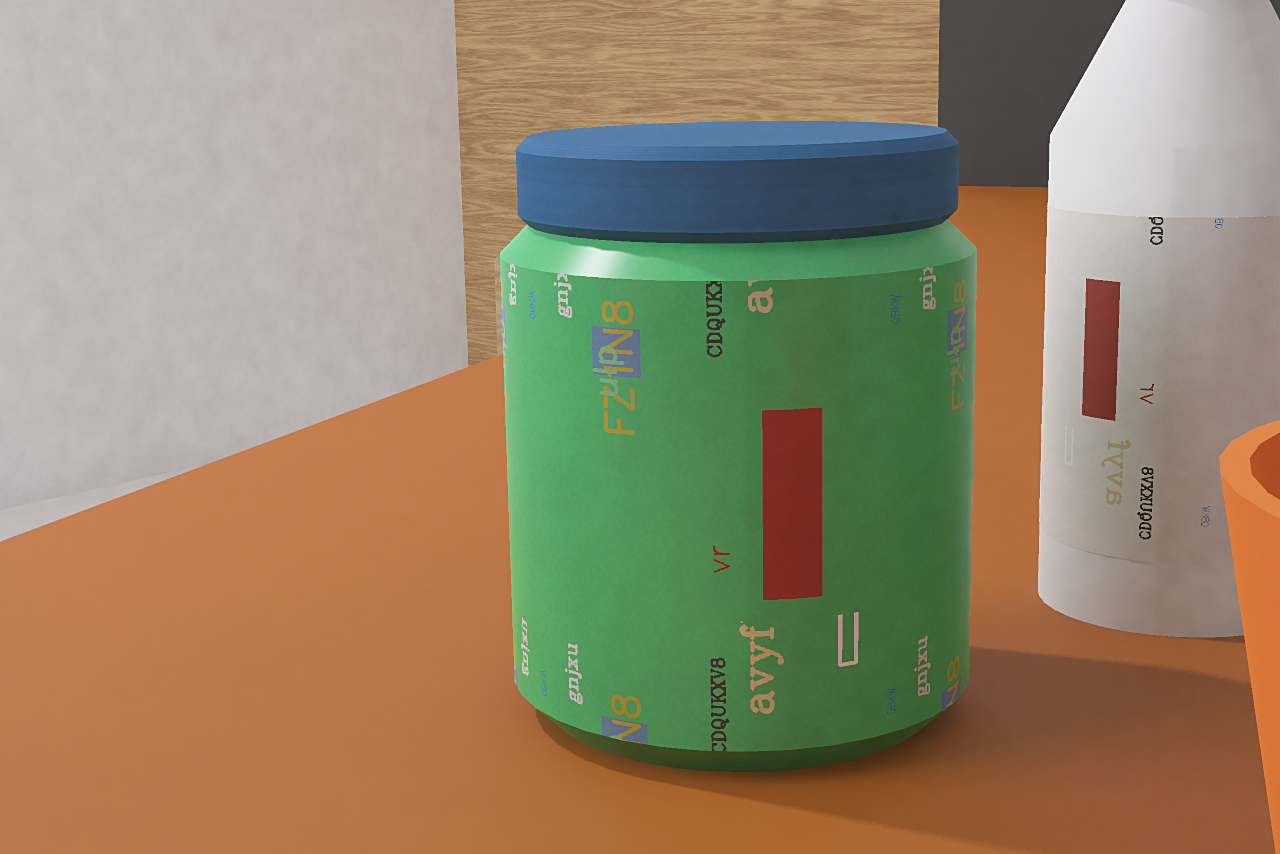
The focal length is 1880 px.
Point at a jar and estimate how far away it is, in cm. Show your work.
Position in the image: (740, 438)
Opposite edges: (506, 446), (972, 446)
Size in pixels = 972 − 506 = 466 px
Real size ≈ 7.9 cm
Depth = focal length × real size ÷ size in pixels = 1880 × 7.9 ÷ 466 = 31.9 cm
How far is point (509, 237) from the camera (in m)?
4.434
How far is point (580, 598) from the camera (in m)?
0.308
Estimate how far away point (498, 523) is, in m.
0.467
